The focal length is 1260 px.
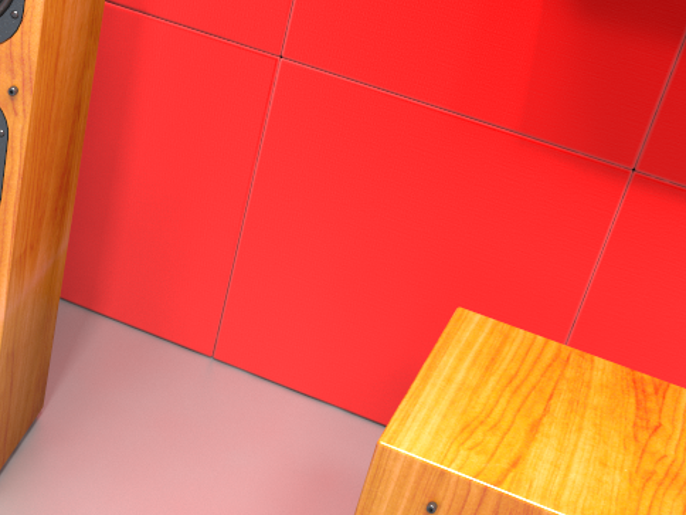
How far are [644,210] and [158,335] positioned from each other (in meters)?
0.77

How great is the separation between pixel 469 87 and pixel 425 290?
301 millimetres

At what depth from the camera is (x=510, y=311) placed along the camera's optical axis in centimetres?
180

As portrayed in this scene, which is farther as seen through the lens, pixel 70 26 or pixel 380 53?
pixel 380 53

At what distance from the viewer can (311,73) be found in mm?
1769

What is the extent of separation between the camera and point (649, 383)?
4.82 ft

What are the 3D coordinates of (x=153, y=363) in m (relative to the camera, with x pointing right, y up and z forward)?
(-0.29, -0.16, 1.93)

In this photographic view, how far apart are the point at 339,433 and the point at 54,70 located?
0.77 m

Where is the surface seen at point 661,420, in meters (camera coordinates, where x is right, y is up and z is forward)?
(0.34, -0.18, 1.40)

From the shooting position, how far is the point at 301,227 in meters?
1.86

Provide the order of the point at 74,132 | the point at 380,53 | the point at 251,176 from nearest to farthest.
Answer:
the point at 74,132 → the point at 380,53 → the point at 251,176

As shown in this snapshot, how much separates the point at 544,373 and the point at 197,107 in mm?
693

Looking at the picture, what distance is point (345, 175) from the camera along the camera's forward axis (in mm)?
1807

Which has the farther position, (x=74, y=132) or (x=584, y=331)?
(x=584, y=331)

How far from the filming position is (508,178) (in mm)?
1738

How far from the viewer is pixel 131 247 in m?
1.96

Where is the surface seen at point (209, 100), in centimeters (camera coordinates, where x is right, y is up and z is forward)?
(-19, 23, 183)

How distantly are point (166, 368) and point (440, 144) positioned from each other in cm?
55

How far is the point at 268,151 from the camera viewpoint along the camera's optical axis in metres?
1.83

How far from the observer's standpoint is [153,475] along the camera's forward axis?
1674 mm

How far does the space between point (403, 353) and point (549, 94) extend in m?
0.44

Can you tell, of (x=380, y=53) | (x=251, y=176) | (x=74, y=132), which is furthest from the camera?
(x=251, y=176)
